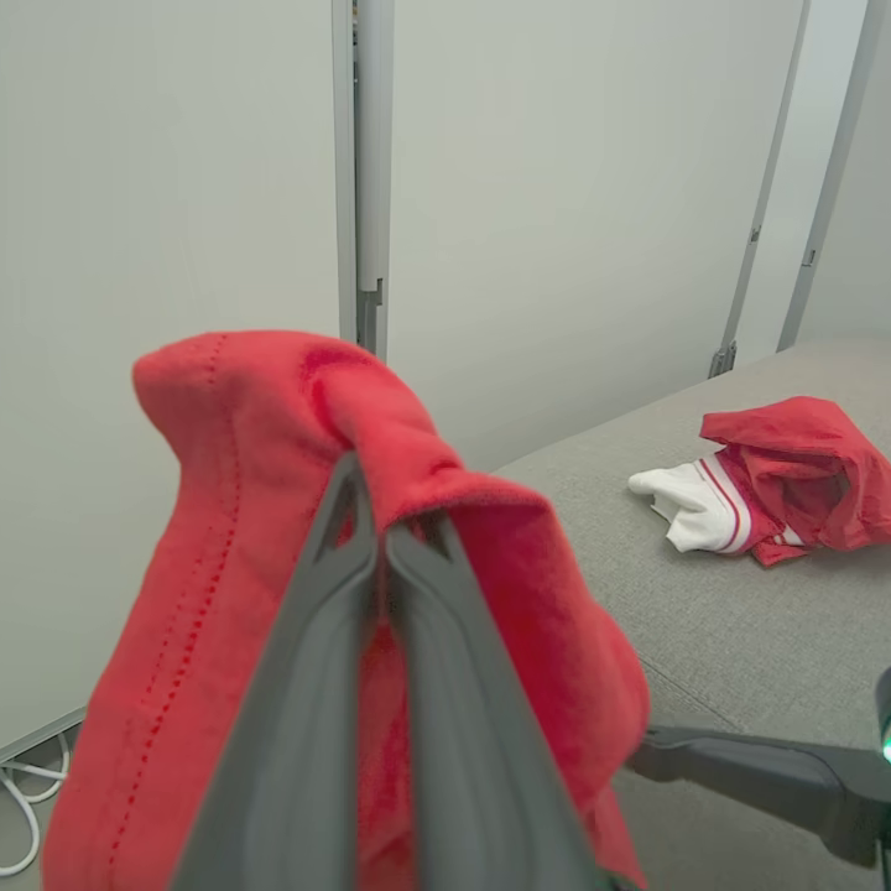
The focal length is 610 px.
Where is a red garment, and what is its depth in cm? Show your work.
Position in the image: (818, 480)
Edge pixels: (804, 396), (834, 548)
Size in the image = √((834 - 804)² + (548 - 396)²) = 155 px
True size ≈ 12.2 cm
Depth = focal length × true size / size in the image = 610 × 12.2 / 155 = 48.0 cm
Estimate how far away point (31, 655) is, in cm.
62.1
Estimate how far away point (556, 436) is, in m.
1.132
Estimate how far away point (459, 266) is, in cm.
82.5
